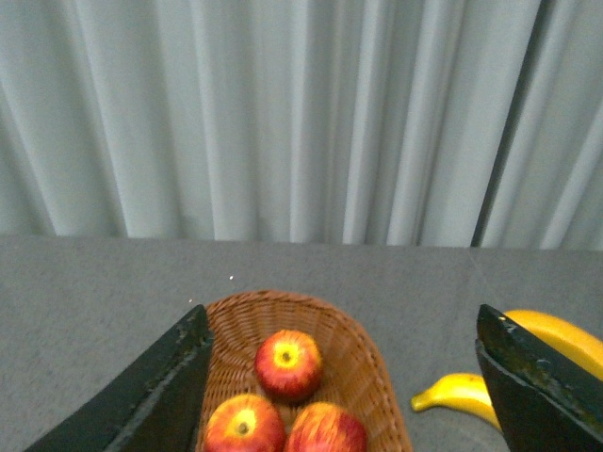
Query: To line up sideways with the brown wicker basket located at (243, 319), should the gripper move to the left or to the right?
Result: left
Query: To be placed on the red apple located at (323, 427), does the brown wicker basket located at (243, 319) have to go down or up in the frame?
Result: down
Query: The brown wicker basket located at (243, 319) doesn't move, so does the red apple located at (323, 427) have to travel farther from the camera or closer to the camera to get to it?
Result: farther
